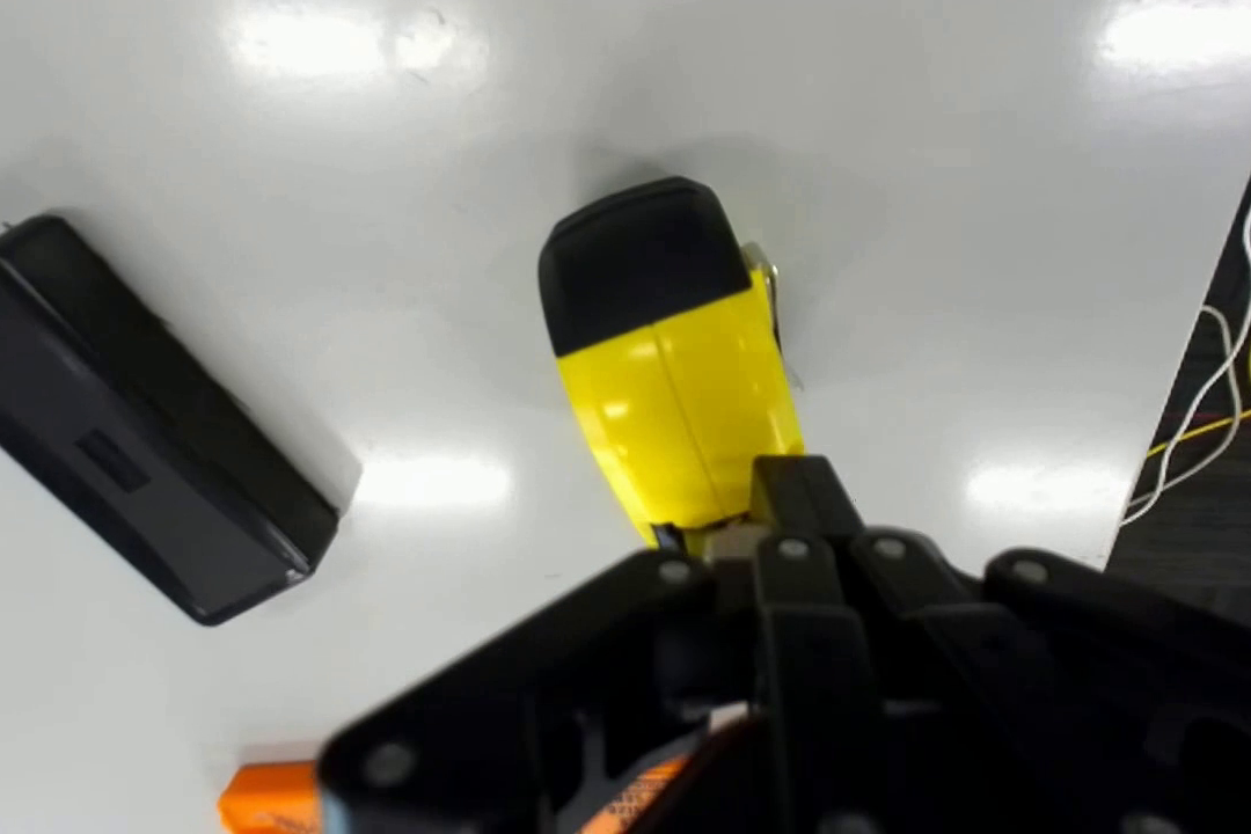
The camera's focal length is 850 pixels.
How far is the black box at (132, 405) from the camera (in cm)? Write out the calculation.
Actual span ~ 5.4 cm
Edges: (52, 494), (185, 347)
Span in the image = sqrt((185 - 52)**2 + (494 - 347)**2) = 198 px
Depth = focal length * actual span / span in the image = 850 * 5.4 / 198 = 23.2 cm
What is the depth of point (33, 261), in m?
0.215
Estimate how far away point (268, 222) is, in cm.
22.8
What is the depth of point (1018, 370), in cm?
25.3
